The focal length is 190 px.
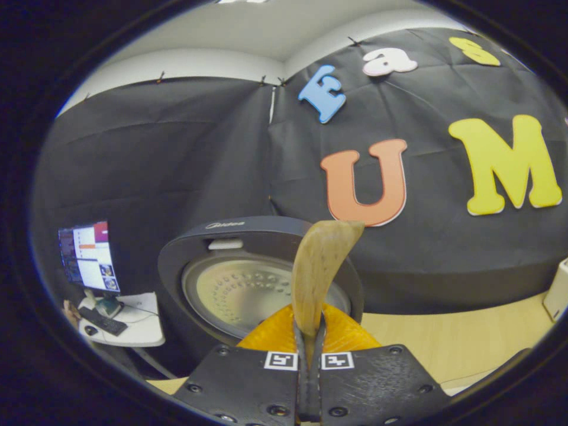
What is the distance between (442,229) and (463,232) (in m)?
0.069

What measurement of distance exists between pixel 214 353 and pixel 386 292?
652 mm

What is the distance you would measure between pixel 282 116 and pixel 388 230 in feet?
2.732

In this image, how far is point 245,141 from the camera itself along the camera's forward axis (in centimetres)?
90.9

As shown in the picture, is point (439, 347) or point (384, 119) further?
point (384, 119)

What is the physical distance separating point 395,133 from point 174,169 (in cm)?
88.9

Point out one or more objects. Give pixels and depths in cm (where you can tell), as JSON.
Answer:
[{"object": "spoon handle", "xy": [319, 275], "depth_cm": 9.3}, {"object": "lid", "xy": [233, 290]}, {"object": "white toaster", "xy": [561, 287]}]

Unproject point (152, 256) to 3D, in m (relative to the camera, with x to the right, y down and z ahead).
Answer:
(-0.691, 0.229, 0.812)

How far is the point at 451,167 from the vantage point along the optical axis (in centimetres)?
38.5

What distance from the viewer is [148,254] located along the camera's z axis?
0.815 meters

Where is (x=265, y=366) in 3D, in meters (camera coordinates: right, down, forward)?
(-0.010, 0.070, 0.055)

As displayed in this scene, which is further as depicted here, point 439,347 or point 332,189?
point 332,189

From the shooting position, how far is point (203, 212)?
0.798 meters

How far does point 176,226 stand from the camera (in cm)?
78.9

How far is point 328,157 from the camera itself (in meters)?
0.710

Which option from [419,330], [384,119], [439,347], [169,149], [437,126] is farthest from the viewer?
[169,149]

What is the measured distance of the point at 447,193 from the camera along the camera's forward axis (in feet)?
1.307

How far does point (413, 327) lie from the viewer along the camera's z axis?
364 millimetres
